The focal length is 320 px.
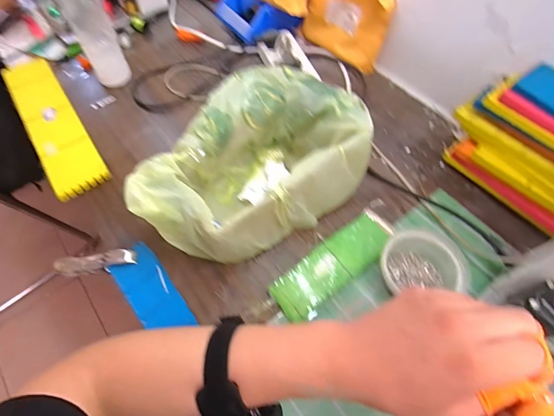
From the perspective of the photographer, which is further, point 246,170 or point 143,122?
point 143,122

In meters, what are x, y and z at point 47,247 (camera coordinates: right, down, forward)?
(-0.863, 0.146, 1.138)

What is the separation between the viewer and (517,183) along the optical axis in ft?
1.519

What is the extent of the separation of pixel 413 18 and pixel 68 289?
3.977 feet

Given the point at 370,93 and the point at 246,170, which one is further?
the point at 370,93

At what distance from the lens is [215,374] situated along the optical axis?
25.6 cm

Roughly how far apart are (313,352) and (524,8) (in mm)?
505

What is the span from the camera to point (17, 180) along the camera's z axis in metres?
0.773

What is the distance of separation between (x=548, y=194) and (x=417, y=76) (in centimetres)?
28.5

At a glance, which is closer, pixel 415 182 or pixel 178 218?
pixel 178 218

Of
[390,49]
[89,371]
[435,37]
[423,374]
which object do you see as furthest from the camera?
[390,49]

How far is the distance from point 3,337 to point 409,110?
1338 mm

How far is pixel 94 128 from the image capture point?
1.771 ft

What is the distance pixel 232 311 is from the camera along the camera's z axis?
409 mm

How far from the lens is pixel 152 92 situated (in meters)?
0.600

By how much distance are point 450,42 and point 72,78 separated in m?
0.687

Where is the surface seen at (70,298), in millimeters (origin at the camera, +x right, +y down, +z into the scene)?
(-696, 304, 1035)

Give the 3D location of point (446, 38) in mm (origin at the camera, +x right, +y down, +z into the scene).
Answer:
(270, -273, 524)

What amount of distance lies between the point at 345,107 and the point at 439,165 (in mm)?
209

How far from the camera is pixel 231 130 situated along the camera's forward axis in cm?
42.0

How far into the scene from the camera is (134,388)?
254 millimetres

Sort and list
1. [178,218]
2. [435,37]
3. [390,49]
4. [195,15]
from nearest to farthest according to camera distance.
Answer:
[178,218] → [435,37] → [390,49] → [195,15]

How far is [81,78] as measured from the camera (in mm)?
599
